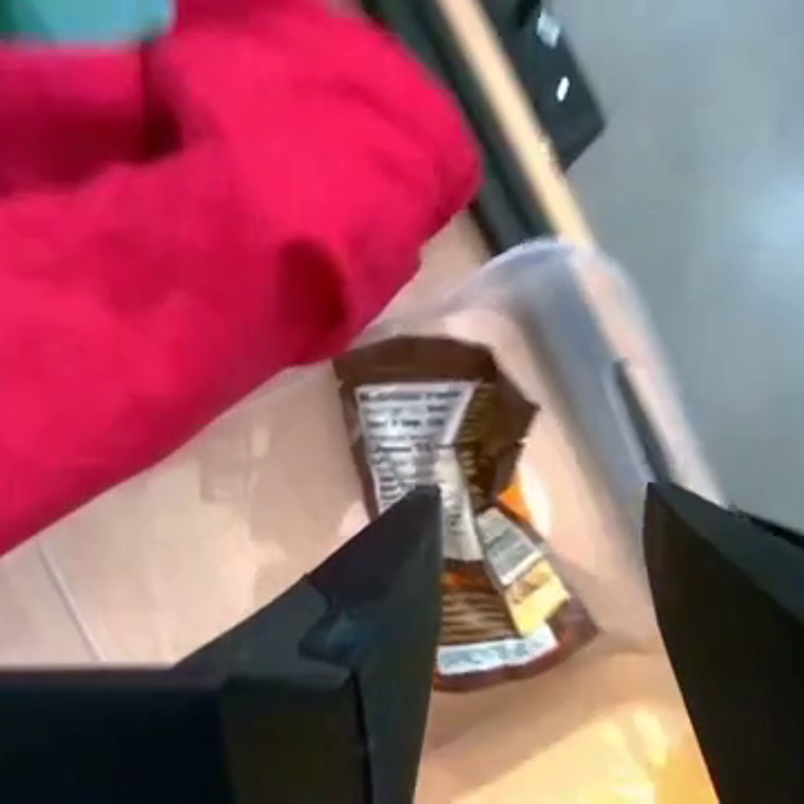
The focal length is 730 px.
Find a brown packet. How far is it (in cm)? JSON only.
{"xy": [441, 414], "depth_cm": 23.7}
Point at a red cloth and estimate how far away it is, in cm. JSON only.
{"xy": [83, 235], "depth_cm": 15.6}
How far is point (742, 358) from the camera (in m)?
1.213
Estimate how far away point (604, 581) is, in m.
0.273
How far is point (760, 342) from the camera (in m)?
1.219
